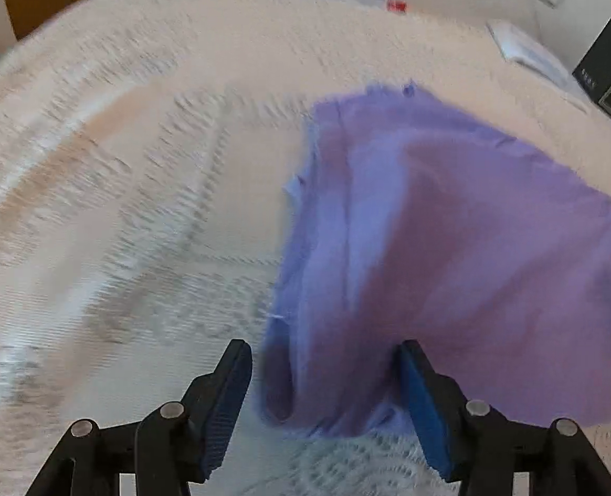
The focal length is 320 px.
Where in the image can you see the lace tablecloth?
[88,223]

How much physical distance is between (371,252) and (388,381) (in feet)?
0.168

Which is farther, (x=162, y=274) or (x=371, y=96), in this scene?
(x=371, y=96)

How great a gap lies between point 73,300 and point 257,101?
0.524 ft

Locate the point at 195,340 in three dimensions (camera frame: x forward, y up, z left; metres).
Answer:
(0.127, -0.038, 0.047)

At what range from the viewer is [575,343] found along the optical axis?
0.421 ft

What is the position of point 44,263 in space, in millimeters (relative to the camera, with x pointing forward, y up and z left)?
(131, -6, 139)

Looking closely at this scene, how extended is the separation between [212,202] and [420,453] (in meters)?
0.153

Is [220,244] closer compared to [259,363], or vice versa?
[259,363]

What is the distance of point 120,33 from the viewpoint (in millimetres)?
236

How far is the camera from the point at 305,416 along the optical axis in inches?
4.19

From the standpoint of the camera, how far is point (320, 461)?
0.362 ft

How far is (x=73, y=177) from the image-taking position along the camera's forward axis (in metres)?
0.156

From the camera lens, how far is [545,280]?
142mm

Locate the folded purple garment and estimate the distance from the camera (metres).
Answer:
(450,264), 0.136 metres

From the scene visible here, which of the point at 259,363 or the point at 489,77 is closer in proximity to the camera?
the point at 259,363

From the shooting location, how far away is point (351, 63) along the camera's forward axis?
230 millimetres

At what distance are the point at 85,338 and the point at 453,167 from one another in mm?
204

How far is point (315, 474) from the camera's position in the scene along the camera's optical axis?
0.108 metres
